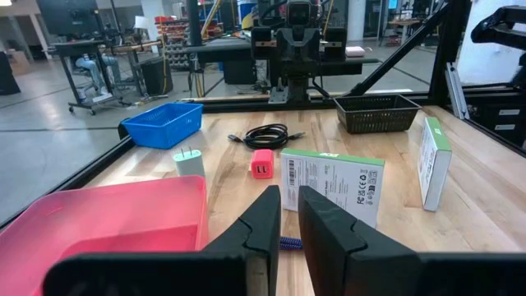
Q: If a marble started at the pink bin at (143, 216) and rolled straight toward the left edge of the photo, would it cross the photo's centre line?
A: no
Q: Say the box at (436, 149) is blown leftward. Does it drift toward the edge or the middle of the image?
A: the middle
